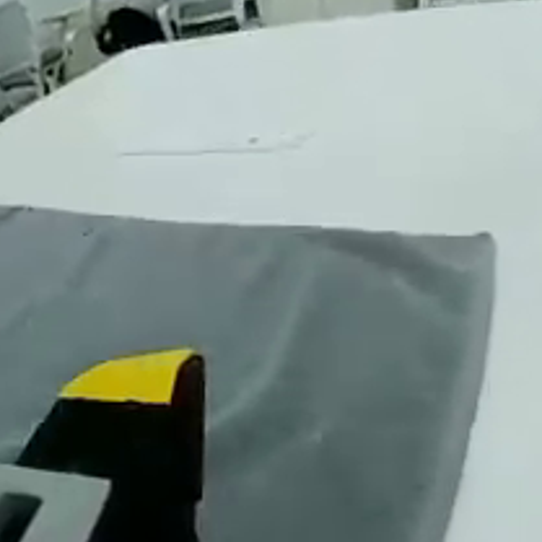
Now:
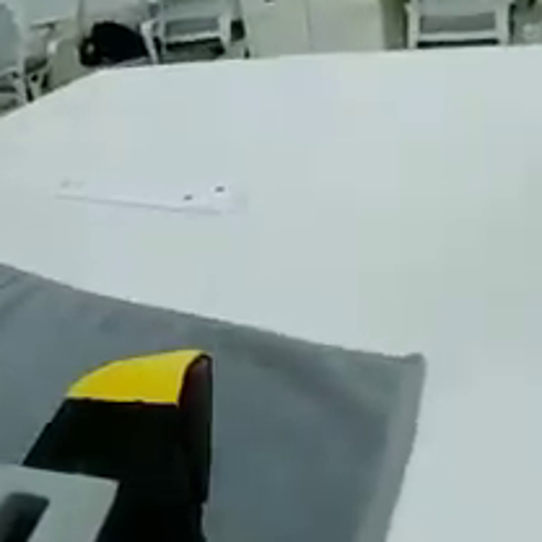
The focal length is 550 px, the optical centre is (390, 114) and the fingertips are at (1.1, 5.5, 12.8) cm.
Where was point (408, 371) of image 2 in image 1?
[481, 248]
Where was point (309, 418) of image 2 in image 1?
[400, 292]
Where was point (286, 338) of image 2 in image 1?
[368, 235]
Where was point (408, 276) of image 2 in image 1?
[464, 180]
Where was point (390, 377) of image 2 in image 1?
[464, 252]
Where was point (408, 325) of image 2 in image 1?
[471, 215]
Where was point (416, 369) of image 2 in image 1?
[487, 247]
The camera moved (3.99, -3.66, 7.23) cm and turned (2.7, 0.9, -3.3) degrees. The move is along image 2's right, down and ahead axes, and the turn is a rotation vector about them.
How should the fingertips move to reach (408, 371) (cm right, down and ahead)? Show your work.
Match in image 1: (481, 248)
Lens distortion: too large to triangulate
Estimated depth ≈ 29.6 cm
Right of the camera ≈ 1.1 cm
Down from the camera ≈ 15.1 cm
From the fingertips = (right, down, depth) − fingertips = (1.1, 15.1, 29.6) − (1.1, 5.5, 12.8) = (0.0, 9.6, 16.8) cm
Would the fingertips close on that exact spot? no
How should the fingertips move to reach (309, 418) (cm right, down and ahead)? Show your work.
Match in image 1: (400, 292)
Lens distortion: too large to triangulate
Estimated depth ≈ 26.6 cm
Right of the camera ≈ -4.4 cm
Down from the camera ≈ 16.7 cm
From the fingertips = (right, down, depth) − fingertips = (-4.4, 16.7, 26.6) − (1.1, 5.5, 12.8) = (-5.5, 11.2, 13.8) cm
Would the fingertips close on that exact spot? no
